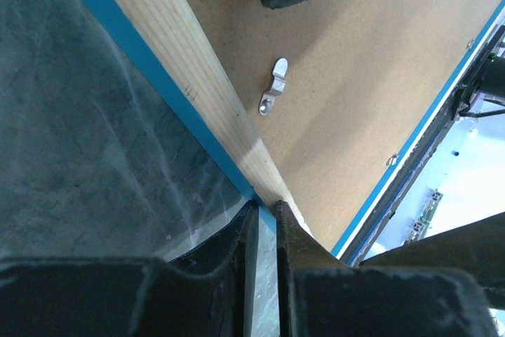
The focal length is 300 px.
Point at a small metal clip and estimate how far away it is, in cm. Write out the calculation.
Pixel: (281, 66)
Opposite edges: (263, 115), (286, 59)
Size in the image = sqrt((286 - 263)^2 + (115 - 59)^2) = 61 px
True size ≈ 2.4 cm
Depth = focal length * true size / size in the image = 300 * 2.4 / 61 = 11.8 cm
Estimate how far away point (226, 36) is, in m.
0.096
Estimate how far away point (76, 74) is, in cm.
7.7
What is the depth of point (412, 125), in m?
0.302
